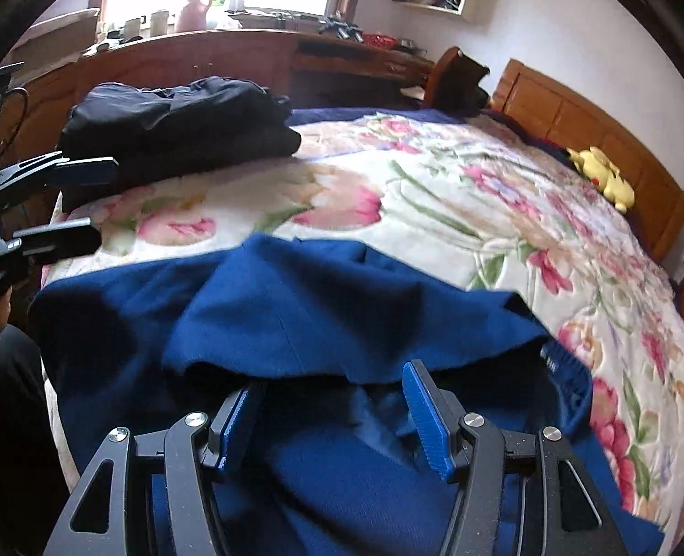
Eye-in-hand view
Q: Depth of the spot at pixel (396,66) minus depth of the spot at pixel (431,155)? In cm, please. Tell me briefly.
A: The spot at pixel (396,66) is 67.8 cm farther back.
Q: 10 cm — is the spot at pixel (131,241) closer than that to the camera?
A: No.
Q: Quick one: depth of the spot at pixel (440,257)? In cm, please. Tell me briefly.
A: The depth is 33.6 cm.
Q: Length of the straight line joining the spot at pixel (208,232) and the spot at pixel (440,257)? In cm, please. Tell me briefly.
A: Roughly 27.2 cm in a straight line.
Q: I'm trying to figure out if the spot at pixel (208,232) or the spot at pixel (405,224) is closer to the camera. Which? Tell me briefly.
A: The spot at pixel (208,232), by the look of it.
